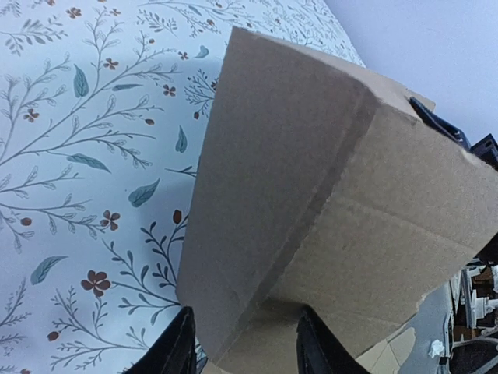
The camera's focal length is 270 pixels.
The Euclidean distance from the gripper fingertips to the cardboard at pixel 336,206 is 0.059 meters.
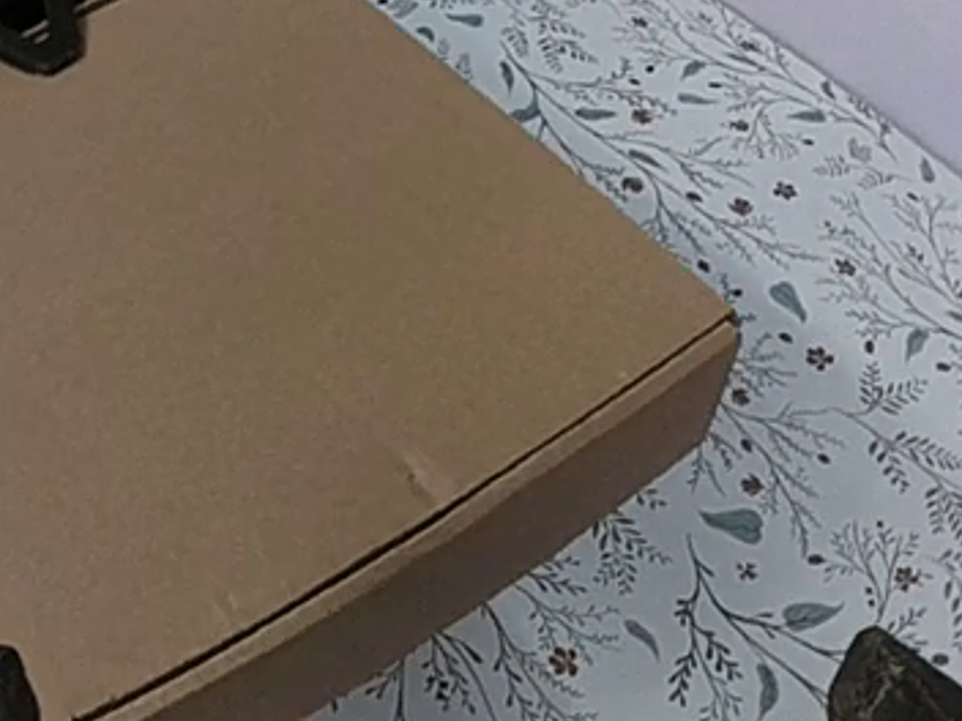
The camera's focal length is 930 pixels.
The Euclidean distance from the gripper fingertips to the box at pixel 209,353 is 0.150 meters.
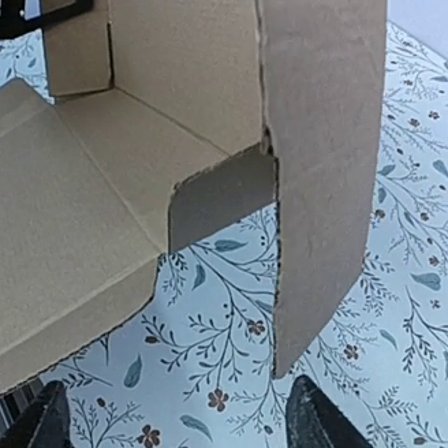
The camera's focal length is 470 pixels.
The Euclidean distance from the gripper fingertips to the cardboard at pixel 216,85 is 0.195 meters.
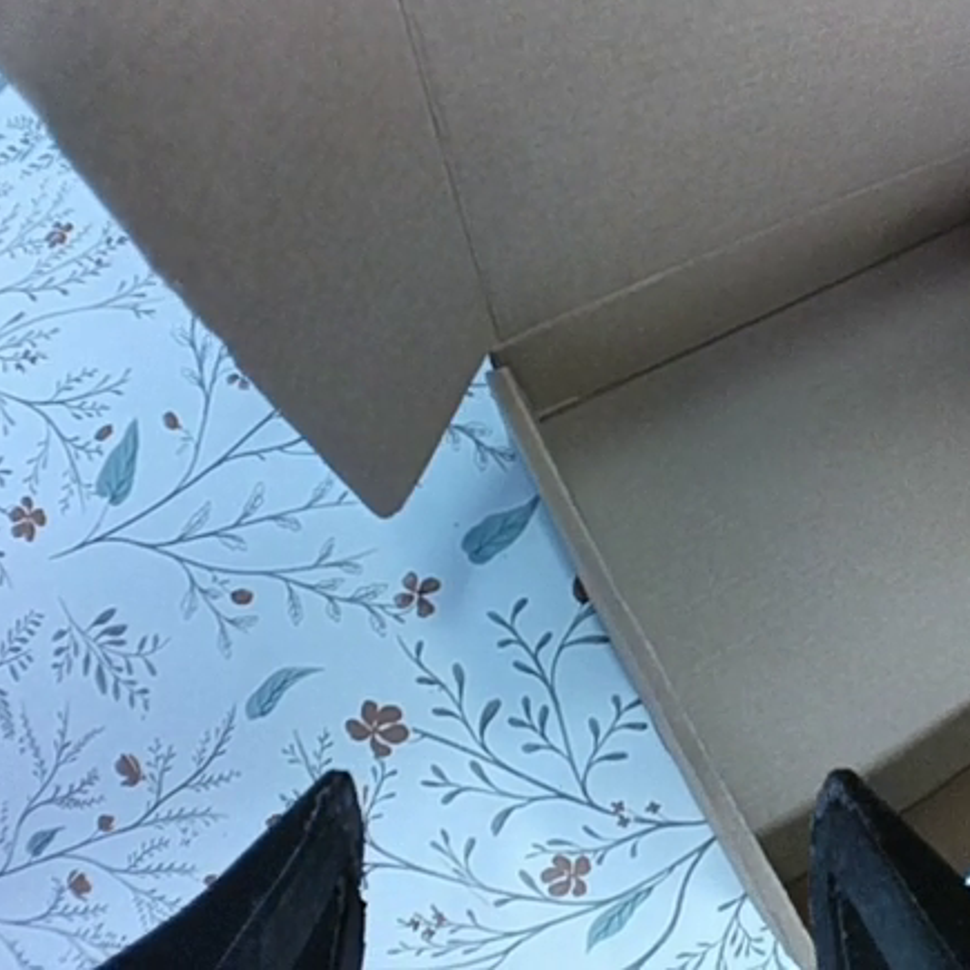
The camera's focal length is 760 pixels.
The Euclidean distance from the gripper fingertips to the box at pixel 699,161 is 0.125 meters.
